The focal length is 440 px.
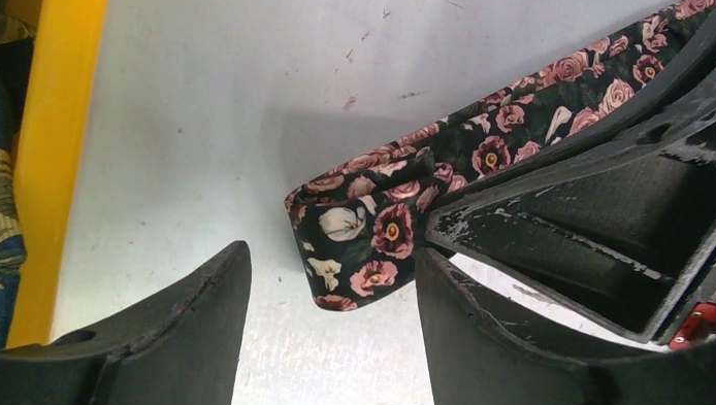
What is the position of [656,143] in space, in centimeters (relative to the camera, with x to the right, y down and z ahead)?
(8.5, -1.7, 12.9)

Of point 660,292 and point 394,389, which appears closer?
point 660,292

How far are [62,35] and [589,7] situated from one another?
0.887 feet

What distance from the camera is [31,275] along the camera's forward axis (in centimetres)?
9.1

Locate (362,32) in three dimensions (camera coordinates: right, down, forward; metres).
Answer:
(0.002, -0.075, 0.196)

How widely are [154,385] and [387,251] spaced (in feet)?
0.352

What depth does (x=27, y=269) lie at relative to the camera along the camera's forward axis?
0.295 feet

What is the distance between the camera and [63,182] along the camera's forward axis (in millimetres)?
96

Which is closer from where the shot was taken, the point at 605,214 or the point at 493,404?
the point at 493,404

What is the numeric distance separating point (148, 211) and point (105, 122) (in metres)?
0.035

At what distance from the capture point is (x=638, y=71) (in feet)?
0.887

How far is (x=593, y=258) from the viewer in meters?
0.152

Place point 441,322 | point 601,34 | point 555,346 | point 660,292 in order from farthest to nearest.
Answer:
point 601,34 → point 660,292 → point 441,322 → point 555,346

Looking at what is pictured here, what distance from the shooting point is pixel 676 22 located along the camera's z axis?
28.7 cm

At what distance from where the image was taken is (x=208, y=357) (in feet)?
0.333

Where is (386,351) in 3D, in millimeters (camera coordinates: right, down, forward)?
(14, 73, 218)

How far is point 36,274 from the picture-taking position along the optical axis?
92 millimetres

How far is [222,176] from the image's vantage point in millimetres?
174

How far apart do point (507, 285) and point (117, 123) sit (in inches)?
8.23

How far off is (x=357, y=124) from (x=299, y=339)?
100 millimetres

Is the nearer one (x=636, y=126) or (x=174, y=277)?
(x=636, y=126)

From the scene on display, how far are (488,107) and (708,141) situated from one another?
11.0 centimetres

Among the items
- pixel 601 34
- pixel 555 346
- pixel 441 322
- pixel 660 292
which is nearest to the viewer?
pixel 555 346
